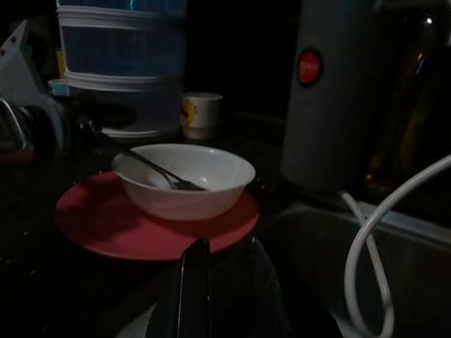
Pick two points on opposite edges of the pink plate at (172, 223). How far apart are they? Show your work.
True size ≈ 20.0 cm
Edges: (56, 206), (246, 234)
Size in the image = √((246 − 56)² + (234 − 206)²) = 192 px
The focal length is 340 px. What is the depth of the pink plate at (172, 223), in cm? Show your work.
Distance = focal length × true size / size in the image = 340 × 20.0 / 192 = 35.4 cm
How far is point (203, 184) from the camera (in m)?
0.412
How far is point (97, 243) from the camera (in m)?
0.310
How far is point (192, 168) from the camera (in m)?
0.422
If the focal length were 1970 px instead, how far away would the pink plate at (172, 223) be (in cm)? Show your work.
Distance = focal length × true size / size in the image = 1970 × 20.0 / 192 = 205.2 cm
